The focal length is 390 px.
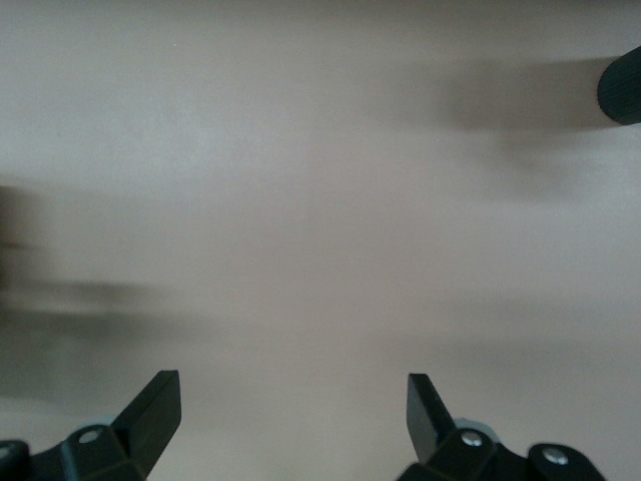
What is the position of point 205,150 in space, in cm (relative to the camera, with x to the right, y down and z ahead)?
(-17.8, -13.9, 58.9)

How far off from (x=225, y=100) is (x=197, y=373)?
17.02 inches

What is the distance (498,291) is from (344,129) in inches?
13.15

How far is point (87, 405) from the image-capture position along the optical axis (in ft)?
2.127

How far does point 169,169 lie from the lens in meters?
0.596

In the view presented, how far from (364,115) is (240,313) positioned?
35.6 centimetres

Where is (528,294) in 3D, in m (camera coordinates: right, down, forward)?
(0.308, 0.078, 0.579)

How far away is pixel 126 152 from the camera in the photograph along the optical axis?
0.597 m

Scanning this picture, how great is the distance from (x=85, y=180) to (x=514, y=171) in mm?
655

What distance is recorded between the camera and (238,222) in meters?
0.597

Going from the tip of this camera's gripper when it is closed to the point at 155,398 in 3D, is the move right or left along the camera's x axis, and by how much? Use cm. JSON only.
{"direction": "left", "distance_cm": 4.5}

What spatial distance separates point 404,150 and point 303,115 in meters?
0.157

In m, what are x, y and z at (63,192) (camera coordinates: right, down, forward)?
(-0.413, -0.078, 0.611)

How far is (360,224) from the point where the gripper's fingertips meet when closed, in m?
0.435

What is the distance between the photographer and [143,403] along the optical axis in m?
0.123

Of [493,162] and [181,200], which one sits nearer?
[493,162]

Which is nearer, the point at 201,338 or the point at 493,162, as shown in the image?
the point at 493,162

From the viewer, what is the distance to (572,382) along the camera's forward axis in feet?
1.928

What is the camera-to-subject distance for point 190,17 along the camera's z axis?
1.867 ft

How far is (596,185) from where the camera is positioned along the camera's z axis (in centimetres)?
55.6

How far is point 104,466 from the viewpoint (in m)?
0.095

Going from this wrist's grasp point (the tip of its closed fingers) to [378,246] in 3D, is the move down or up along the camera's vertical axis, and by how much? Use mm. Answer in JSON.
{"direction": "up", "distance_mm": 54}

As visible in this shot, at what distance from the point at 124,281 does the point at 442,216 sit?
0.508 metres

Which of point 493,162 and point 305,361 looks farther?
point 305,361

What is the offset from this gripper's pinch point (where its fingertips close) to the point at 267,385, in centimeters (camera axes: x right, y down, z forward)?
(-7.8, 17.1, 45.9)
